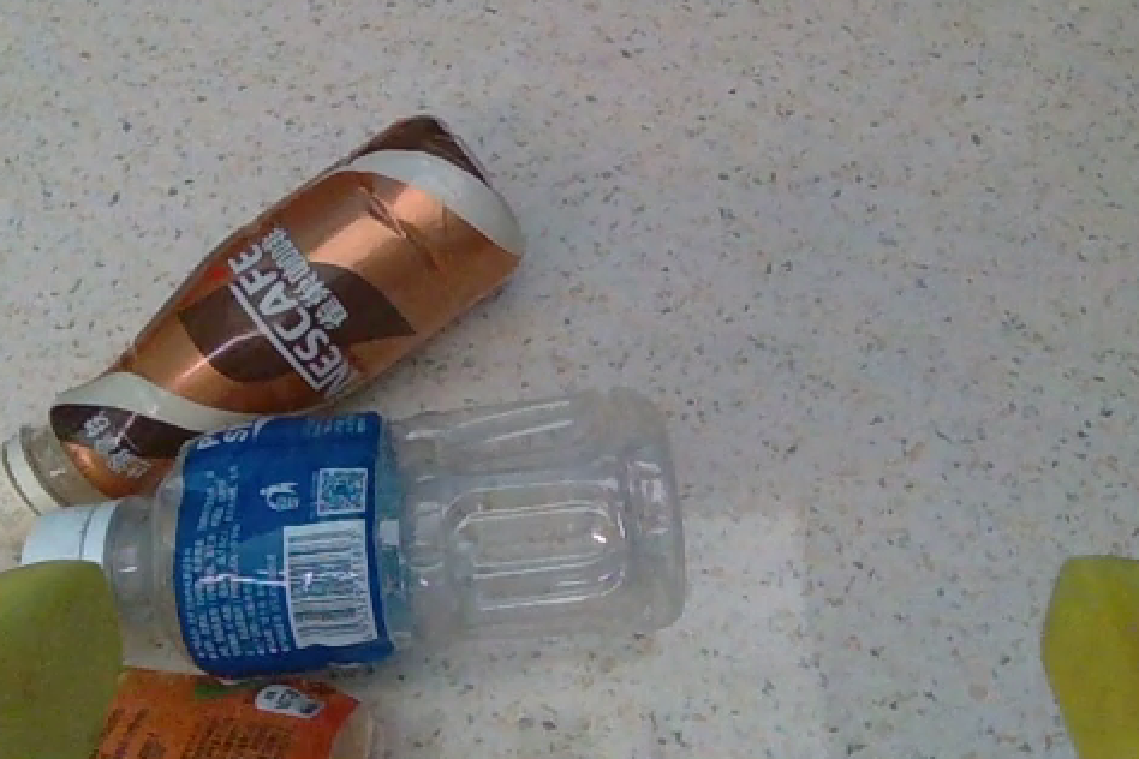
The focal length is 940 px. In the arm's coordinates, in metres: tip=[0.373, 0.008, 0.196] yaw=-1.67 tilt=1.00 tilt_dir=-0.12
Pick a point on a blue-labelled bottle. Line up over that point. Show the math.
Blue-labelled bottle: at (306, 541)
Going straight down, the gripper lands at: (551, 742)
Error right in the picture ≈ -0.057 m
Error up in the picture ≈ 0.037 m
Picture right, in the arm's axes = (cos(yaw), sin(yaw)) = (cos(-1.67), sin(-1.67)) = (-0.099, -0.995)
Picture up, in the arm's axes = (-sin(yaw), cos(yaw)) = (0.995, -0.099)
Move = error right · picture right + error up · picture up = -0.057 · (-0.099, -0.995) + 0.037 · (0.995, -0.099) = (0.042, 0.053) m
Goal = tip + move = (0.373, 0.008) + (0.042, 0.053) = (0.415, 0.061) m
Length of the move = √(0.042² + 0.053²) = 0.068 m
Lined up to begin with (within 0.02 m)? 0.068 ≥ 0.02, so no
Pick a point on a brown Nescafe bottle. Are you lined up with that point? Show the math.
Brown Nescafe bottle: at (328, 289)
Going straight down, the gripper lands at: (551, 742)
Error right in the picture ≈ -0.062 m
Error up in the picture ≈ 0.105 m
Picture right, in the arm's axes = (cos(yaw), sin(yaw)) = (cos(-1.67), sin(-1.67)) = (-0.099, -0.995)
Picture up, in the arm's axes = (-sin(yaw), cos(yaw)) = (0.995, -0.099)
Move = error right · picture right + error up · picture up = -0.062 · (-0.099, -0.995) + 0.105 · (0.995, -0.099) = (0.111, 0.051) m
Goal = tip + move = (0.373, 0.008) + (0.111, 0.051) = (0.484, 0.059) m
Length of the move = √(0.111² + 0.051²) = 0.122 m
Lined up (within 0.02 m)? 0.122 ≥ 0.02, so no
